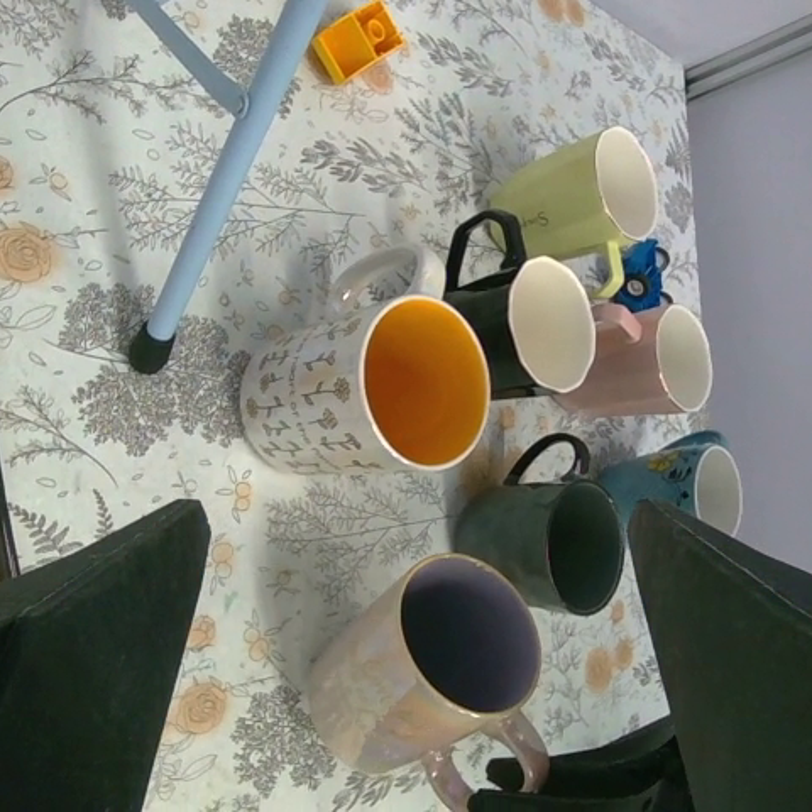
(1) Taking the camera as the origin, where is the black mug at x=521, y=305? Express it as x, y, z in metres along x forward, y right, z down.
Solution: (0.428, 0.052, -0.064)
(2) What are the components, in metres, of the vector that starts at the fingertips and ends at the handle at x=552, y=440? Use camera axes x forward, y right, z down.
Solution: (0.378, 0.088, 0.001)
